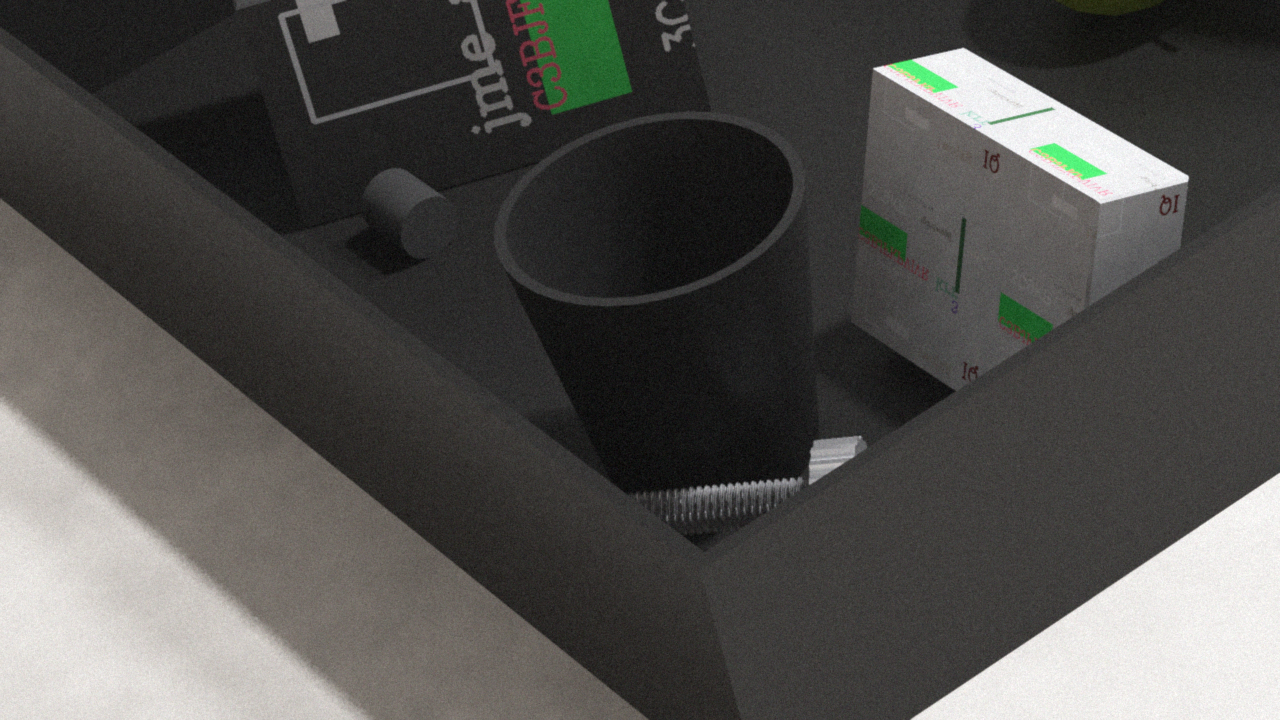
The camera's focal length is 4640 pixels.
The 3D distance between the cap at <409, 213> and the box at <995, 214> comes to 19.5cm.
The depth of the cup at <690, 347> is 110.0cm.
The actual distance between pixel <1115, 341> and the cup at <690, 347> is close to 10.4cm.
The camera sees the cap at <409, 213> at a depth of 124.5cm.
The segment joining pixel <247, 474> and pixel <833, 262> has a length of 16.3cm.
Judging by eye, the box at <995, 214> is 111.7cm from the camera.
